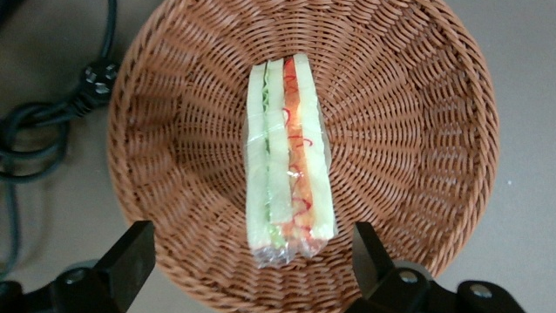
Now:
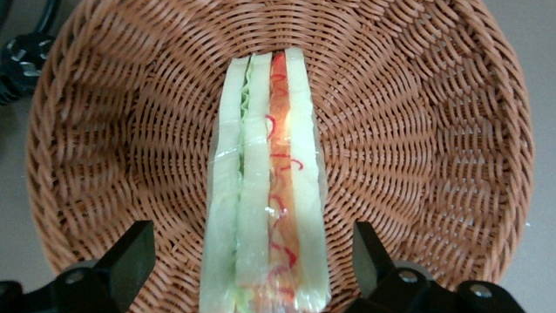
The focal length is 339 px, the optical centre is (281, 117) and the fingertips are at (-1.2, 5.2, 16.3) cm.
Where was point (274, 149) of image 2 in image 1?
[291, 132]
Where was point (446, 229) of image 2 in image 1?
[435, 189]
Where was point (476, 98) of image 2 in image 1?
[450, 80]
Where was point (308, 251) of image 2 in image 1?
[319, 199]
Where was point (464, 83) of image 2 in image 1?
[440, 69]
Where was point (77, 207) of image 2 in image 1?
[146, 189]
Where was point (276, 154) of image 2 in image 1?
[292, 136]
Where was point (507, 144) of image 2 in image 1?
[476, 116]
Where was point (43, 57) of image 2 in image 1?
[108, 78]
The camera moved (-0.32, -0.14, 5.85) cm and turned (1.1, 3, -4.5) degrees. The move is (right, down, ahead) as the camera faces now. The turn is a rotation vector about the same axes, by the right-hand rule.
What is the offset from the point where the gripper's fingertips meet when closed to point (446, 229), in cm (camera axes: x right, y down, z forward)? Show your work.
Same point in image 1: (435, 189)
Lens distortion: small
Corrected for the turn = (435, 189) rotated by (-1.1, -3, 4.5) degrees = (409, 205)
Shift in x = 409 − 446 = -37 px
Pixels from centre = 409 − 281 = 128 px
Depth = (focal length × move right − pixels from centre × move ahead) / shift = (339 × (-0.32) − 128 × 5.85) / (-37) = (-108.48 − 748.8) / (-37) = -857.28 / (-37) = 23.2 cm
Right of the camera = (x − centre x) × depth / focal length = (446 − 281) × 23.2 / 339 = 11.3 cm
Down from the camera = (y − centre y) × depth / focal length = (229 − 117) × 23.2 / 339 = 7.7 cm
Offset = (right, down, depth) − fingertips = (11.3, 7.7, 23.2) − (-1.2, 5.2, 16.3) = (12.5, 2.5, 6.9) cm
Would closing now pinch that exact spot? no
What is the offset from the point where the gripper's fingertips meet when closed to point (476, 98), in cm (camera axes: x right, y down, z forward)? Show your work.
Same point in image 1: (450, 80)
Lens distortion: small
Corrected for the turn = (450, 80) rotated by (-1.1, -3, 4.5) degrees = (430, 100)
Shift in x = 430 − 476 = -46 px
Pixels from centre = 430 − 281 = 149 px
Depth = (focal length × move right − pixels from centre × move ahead) / shift = (339 × (-0.32) − 149 × 5.85) / (-46) = (-108.48 − 871.65) / (-46) = -980.13 / (-46) = 21.3 cm
Right of the camera ≈ 12.4 cm
Down from the camera ≈ -1.3 cm
Offset = (right, down, depth) − fingertips = (12.4, -1.3, 21.3) − (-1.2, 5.2, 16.3) = (13.6, -6.5, 5.0) cm
Would closing now pinch that exact spot? no
